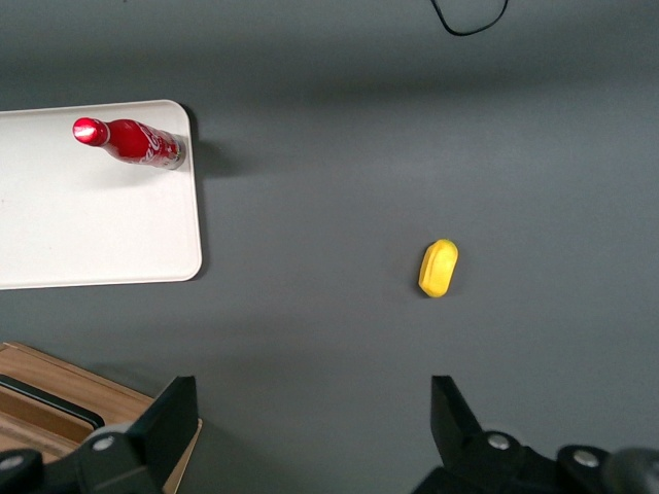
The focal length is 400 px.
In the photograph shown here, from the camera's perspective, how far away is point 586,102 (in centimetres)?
56.2

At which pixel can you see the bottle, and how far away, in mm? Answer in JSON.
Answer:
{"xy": [132, 140], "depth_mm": 457}

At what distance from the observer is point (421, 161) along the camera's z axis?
0.578 m

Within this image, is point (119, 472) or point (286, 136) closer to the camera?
point (119, 472)

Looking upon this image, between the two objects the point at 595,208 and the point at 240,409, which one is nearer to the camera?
the point at 595,208

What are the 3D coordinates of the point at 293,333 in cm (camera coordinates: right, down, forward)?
(-6.2, 13.4, 61.3)

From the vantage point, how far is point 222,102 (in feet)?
1.897

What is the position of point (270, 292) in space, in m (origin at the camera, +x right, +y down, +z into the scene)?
(-0.098, 0.069, 0.607)

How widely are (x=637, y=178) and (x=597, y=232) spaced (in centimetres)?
9.4

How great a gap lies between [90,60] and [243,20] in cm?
23.5

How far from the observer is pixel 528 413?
614 millimetres

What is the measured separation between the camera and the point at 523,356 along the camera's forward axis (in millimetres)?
605

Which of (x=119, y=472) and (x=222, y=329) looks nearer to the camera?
(x=119, y=472)

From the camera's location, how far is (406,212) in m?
0.586

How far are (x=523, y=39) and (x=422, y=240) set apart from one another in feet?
1.039

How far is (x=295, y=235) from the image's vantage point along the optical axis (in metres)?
0.596

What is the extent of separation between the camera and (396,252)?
594mm

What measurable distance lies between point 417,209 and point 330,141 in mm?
162
